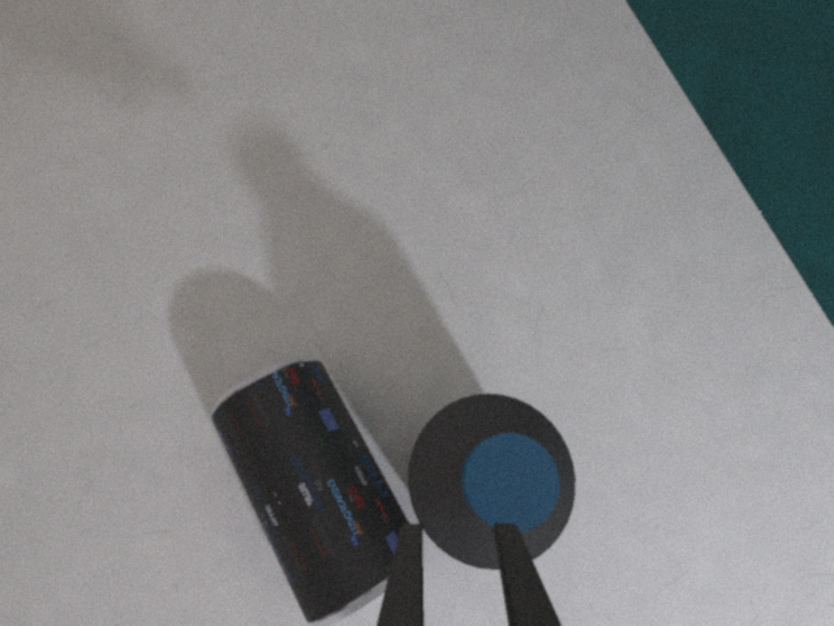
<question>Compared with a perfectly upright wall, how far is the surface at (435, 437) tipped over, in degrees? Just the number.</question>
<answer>34</answer>
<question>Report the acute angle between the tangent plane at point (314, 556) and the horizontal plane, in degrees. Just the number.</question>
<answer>18</answer>
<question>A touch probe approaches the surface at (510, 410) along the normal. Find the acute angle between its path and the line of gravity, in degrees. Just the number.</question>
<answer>55</answer>
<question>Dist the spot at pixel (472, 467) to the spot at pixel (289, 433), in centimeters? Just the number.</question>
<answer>12</answer>
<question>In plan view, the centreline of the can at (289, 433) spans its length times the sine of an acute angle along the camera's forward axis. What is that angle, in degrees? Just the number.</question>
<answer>60</answer>
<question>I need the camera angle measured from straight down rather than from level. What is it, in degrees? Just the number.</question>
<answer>16</answer>
